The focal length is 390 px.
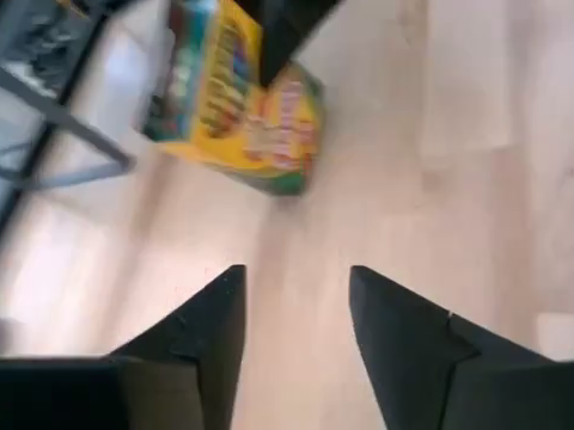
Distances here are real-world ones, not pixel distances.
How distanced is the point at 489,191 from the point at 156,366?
185mm

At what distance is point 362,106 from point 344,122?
0.048 feet

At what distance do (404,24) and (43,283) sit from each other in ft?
1.30

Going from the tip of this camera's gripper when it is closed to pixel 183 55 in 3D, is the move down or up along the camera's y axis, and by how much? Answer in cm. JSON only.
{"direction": "up", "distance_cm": 9.1}

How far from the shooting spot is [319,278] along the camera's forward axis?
21.7 centimetres

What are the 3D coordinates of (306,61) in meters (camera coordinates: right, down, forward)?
(0.015, -0.119, 0.301)

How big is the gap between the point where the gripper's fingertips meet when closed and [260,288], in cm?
12.9

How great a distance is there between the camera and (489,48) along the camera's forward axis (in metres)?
0.22

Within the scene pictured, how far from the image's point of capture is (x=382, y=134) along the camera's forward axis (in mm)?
235

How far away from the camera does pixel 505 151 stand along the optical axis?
0.635ft

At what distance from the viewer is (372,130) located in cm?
24.0

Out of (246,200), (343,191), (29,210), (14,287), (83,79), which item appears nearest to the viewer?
(343,191)

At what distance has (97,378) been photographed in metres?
0.03

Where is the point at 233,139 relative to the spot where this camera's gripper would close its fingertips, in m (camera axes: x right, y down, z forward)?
(-0.030, -0.057, 0.077)

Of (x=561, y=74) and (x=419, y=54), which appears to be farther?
(x=419, y=54)

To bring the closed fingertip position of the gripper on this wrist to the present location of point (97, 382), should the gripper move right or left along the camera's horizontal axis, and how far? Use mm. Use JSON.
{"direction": "left", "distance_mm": 21}

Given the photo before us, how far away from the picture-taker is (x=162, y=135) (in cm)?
16.5

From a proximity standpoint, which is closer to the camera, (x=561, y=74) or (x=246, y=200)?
(x=561, y=74)

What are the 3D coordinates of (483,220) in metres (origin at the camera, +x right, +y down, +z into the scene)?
(0.091, 0.002, 0.185)

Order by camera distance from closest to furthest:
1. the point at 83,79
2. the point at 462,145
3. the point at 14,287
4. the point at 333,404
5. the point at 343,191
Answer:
1. the point at 333,404
2. the point at 462,145
3. the point at 343,191
4. the point at 14,287
5. the point at 83,79

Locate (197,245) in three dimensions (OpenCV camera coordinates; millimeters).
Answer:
(-64, 22, 276)

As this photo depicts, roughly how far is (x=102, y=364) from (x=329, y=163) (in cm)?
22.0

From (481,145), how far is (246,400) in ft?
0.60

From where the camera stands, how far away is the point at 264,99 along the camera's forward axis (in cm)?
20.4

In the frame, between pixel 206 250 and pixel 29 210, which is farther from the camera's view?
pixel 29 210

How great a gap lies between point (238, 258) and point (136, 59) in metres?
0.35

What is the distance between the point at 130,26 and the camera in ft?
1.76
